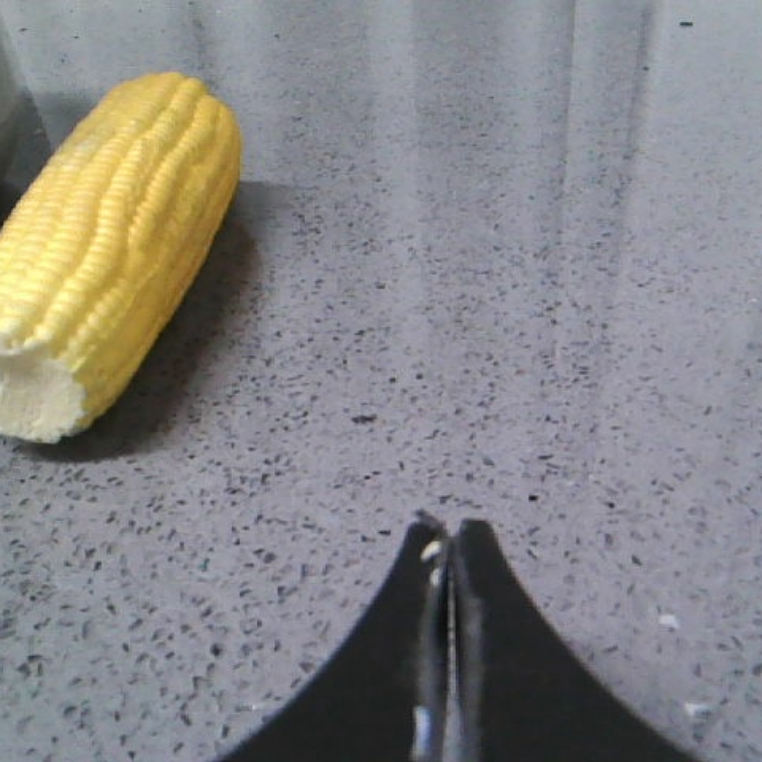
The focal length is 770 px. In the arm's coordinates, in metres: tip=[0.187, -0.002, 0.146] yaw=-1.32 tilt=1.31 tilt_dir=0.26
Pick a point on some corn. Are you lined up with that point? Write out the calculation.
Corn: at (99, 253)
Spot straight below the gripper: (461, 716)
Error right in the picture ≈ -0.085 m
Error up in the picture ≈ 0.096 m
Picture right, in the arm's axes = (cos(yaw), sin(yaw)) = (cos(-1.32), sin(-1.32)) = (0.248, -0.969)
Picture up, in the arm's axes = (-sin(yaw), cos(yaw)) = (0.969, 0.248)
Move = error right * picture right + error up * picture up = -0.085 * (0.248, -0.969) + 0.096 * (0.969, 0.248) = (0.072, 0.106) m
Goal = tip + move = (0.187, -0.002) + (0.072, 0.106) = (0.259, 0.104) m
Length of the move = sqrt(0.072^2 + 0.106^2) = 0.128 m
Lined up (within 0.02 m)? 0.128 >= 0.02, so no
